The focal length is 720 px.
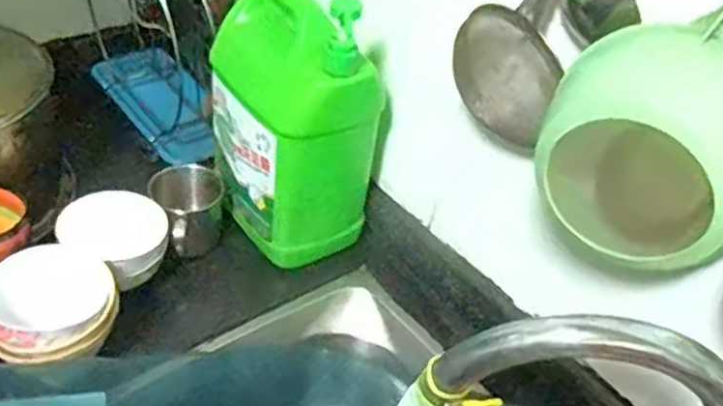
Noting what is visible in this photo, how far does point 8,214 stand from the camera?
2.373ft

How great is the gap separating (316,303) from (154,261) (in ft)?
0.60

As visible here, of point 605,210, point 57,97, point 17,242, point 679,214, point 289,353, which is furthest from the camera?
point 57,97

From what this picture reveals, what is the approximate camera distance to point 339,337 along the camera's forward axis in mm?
785

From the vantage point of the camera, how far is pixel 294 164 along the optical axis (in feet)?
2.42

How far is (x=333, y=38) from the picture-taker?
2.236ft

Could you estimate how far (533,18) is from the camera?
1.859 ft

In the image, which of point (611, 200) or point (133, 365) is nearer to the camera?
point (611, 200)

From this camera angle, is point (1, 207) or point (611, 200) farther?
point (1, 207)

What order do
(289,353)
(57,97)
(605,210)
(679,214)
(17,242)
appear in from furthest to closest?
(57,97) → (289,353) → (17,242) → (605,210) → (679,214)

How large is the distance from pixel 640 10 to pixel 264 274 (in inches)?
19.59

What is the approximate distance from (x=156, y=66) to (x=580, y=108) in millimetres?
704

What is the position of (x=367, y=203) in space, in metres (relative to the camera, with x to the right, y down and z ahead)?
(0.006, 0.001, 0.860)

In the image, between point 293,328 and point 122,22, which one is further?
point 122,22

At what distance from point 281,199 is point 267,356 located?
6.59 inches

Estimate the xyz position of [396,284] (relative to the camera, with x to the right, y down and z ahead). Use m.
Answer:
(0.040, 0.095, 0.825)

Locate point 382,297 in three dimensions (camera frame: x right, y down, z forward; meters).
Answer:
(0.023, 0.109, 0.821)

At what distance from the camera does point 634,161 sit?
1.810 feet

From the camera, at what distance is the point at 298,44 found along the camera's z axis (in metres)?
0.71

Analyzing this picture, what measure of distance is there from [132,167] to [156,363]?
0.41 m

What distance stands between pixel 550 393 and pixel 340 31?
402 millimetres

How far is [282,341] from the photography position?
76.3cm

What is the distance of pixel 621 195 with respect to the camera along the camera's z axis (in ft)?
1.85
